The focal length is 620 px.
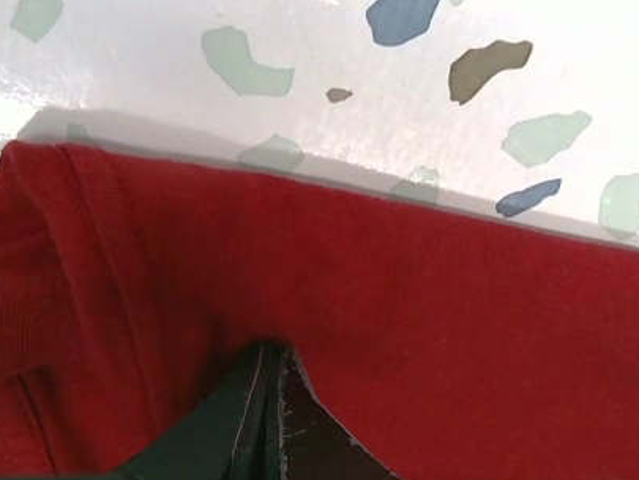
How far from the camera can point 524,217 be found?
149 mm

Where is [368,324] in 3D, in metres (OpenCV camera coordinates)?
(0.012, 0.020, 0.146)

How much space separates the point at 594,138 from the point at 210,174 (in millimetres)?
88

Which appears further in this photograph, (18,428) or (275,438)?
(18,428)

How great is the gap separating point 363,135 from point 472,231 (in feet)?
0.11

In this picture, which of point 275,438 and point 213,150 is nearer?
point 275,438

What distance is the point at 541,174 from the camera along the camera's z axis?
14.4 centimetres

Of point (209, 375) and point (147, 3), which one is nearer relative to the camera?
point (147, 3)

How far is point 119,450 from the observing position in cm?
14.2

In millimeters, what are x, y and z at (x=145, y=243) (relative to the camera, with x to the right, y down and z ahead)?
(-36, 1, 126)

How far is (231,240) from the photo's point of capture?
0.13 m

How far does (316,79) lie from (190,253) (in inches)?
1.75

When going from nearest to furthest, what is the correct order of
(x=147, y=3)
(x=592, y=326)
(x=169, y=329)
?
(x=147, y=3), (x=169, y=329), (x=592, y=326)

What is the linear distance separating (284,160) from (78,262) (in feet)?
0.15

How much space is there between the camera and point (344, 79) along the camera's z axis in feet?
0.41

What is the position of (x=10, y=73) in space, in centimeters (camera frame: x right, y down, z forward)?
(-5.8, -3.1, 11.4)

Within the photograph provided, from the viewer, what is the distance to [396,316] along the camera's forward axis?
0.15 meters

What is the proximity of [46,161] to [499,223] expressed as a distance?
100mm

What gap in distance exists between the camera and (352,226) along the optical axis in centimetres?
13.6

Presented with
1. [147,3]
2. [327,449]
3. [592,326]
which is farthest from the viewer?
[592,326]

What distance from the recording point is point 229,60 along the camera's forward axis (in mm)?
121

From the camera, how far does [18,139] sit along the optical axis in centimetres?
11.9

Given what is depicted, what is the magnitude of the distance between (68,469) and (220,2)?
0.354 feet
